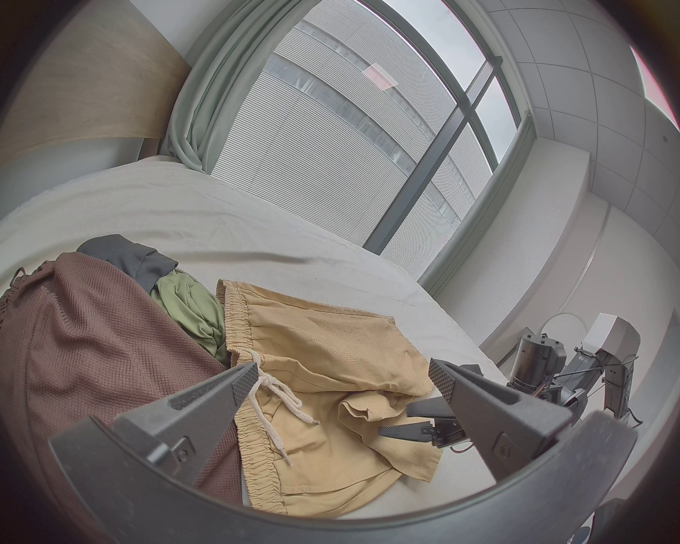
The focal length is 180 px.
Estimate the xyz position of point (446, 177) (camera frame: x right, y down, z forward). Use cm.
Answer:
(94.3, -83.2, 135.4)

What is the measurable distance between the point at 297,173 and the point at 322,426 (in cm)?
120.1

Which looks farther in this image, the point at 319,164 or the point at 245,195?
the point at 319,164

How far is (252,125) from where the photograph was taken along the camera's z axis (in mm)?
785

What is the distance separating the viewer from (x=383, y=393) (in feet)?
0.80

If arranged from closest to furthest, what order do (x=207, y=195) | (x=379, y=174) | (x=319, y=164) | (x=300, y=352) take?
(x=300, y=352) < (x=207, y=195) < (x=319, y=164) < (x=379, y=174)

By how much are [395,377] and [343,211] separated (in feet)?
4.03

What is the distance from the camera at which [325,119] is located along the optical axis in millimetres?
905

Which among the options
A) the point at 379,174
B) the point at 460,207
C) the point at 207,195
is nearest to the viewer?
the point at 207,195

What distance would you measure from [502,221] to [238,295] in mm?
2492

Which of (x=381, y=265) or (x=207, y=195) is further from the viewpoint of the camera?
(x=381, y=265)

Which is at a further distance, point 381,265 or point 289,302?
point 381,265

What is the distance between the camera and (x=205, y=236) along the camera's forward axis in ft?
1.15

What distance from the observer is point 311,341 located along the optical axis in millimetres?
227

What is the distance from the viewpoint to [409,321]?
631 mm

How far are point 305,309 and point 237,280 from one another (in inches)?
5.60

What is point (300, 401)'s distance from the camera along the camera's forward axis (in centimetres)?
17.7

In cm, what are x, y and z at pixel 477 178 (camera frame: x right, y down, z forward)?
(142.7, -96.6, 146.7)

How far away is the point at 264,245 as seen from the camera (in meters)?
0.48

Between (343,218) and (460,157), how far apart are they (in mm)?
1224

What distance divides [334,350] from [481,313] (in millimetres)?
2083

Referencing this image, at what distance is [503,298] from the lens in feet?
4.82

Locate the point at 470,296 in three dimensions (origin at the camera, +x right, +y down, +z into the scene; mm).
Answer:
(1457, 272, 1757)
